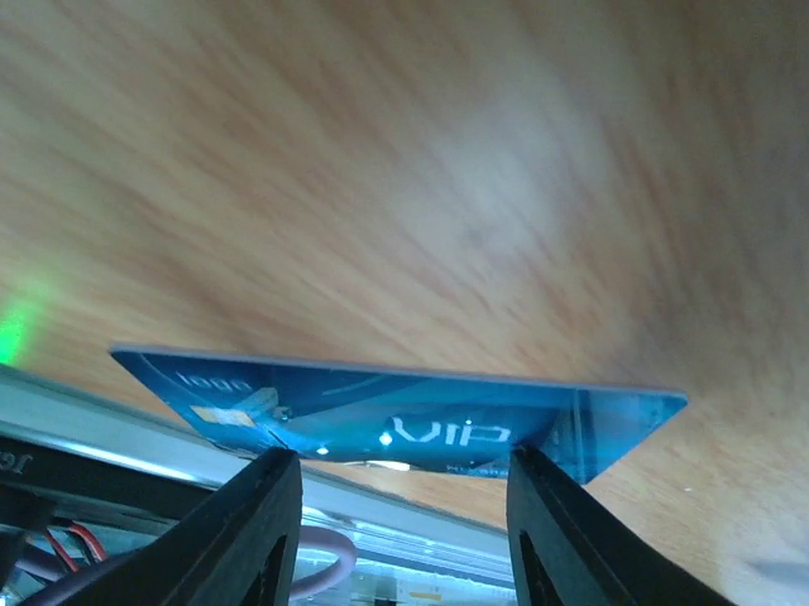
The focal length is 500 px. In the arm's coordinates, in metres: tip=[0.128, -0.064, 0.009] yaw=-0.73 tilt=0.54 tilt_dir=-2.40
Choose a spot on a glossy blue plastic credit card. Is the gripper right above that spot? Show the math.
Glossy blue plastic credit card: at (341, 413)
Where the gripper would land: (406, 441)
Offset right in the image ≈ -0.011 m
Offset up in the image ≈ 0.013 m
Image right, in the arm's axes = (cos(yaw), sin(yaw)) = (cos(-0.73), sin(-0.73)) = (0.745, -0.667)
Image up, in the arm's axes = (-sin(yaw), cos(yaw)) = (0.667, 0.745)
Move = offset right * image right + offset up * image up = -0.011 * (0.745, -0.667) + 0.013 * (0.667, 0.745) = (0.000, 0.017) m
Target = tip + move = (0.128, -0.064) + (0.000, 0.017) = (0.128, -0.047) m
Distance to move = sqrt(0.000^2 + 0.017^2) = 0.017 m
Lined up (within 0.02 m)? 0.017 < 0.02, so yes
